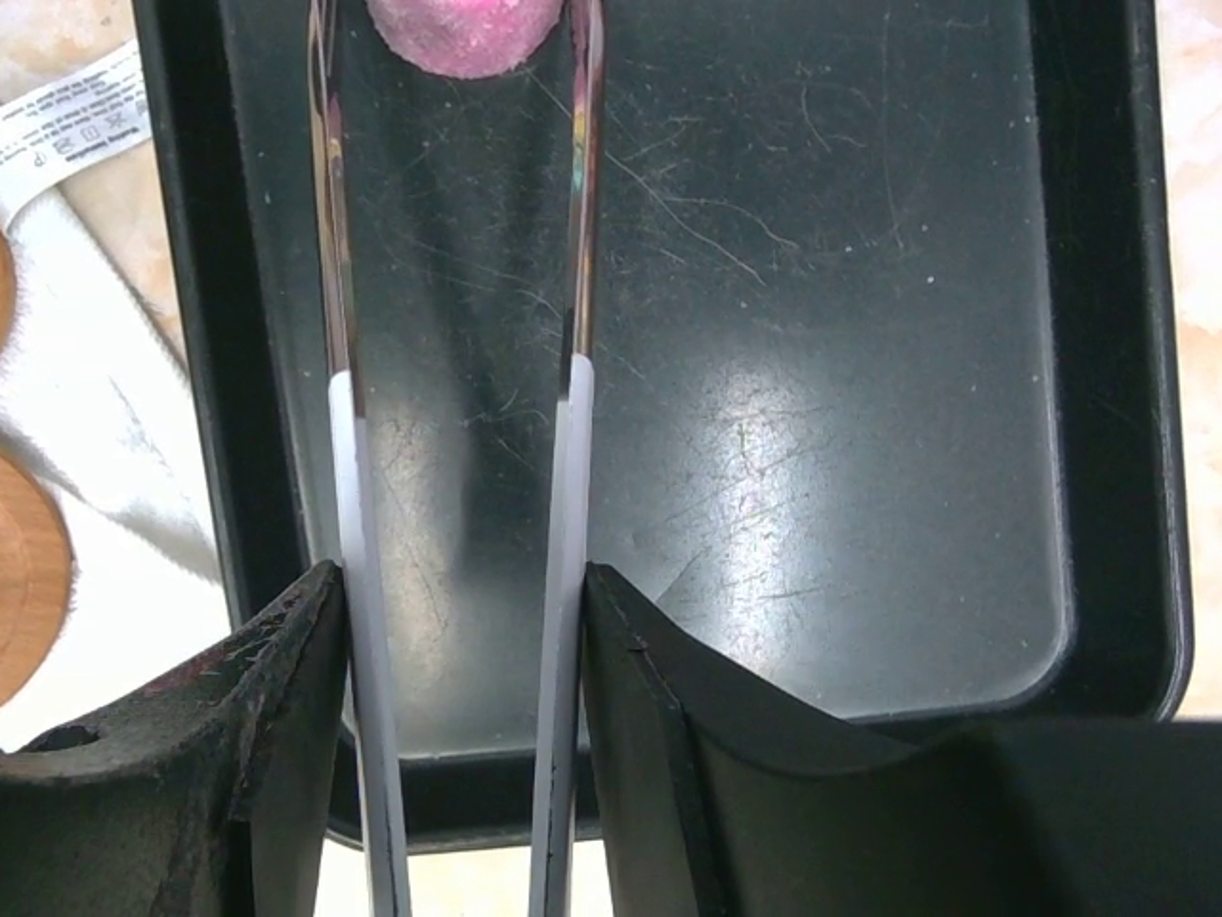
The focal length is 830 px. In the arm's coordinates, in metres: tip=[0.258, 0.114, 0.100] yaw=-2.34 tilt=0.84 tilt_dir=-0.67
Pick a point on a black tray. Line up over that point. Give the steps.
Black tray: pixel (888, 478)
Where the gripper would land: (508, 524)
Offset right in the image ≈ 0.105 m
Offset up in the image ≈ 0.015 m
Image right, in the arm's axes = (cos(yaw), sin(yaw)) = (cos(-2.34), sin(-2.34)) = (-0.696, -0.718)
Image up, in the arm's axes = (-sin(yaw), cos(yaw)) = (0.718, -0.696)
Move = offset right × image right + offset up × image up = 0.105 × (-0.696, -0.718) + 0.015 × (0.718, -0.696) = (-0.062, -0.086) m
New position = tip + move = (0.258, 0.114) + (-0.062, -0.086) = (0.196, 0.028) m
Length of the move = √((-0.062)² + (-0.086)²) = 0.106 m
Lined up before the move (within 0.02 m)? 0.106 ≥ 0.02, so no
